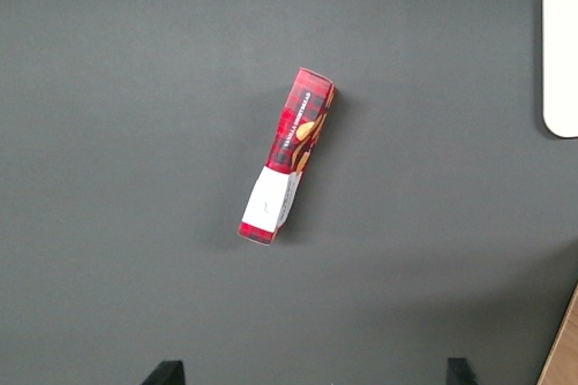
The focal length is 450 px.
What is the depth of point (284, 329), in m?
0.670
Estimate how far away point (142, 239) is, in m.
0.644
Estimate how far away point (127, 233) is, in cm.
64.2
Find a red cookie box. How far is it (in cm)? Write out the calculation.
Pixel: (286, 156)
Edges: (255, 241), (319, 75)
Span in the image = √((319 − 255)² + (241 − 75)²) = 178 px
Physical span ≈ 22.1 cm
Depth = focal length × physical span ÷ span in the image = 450 × 22.1 ÷ 178 = 55.9 cm
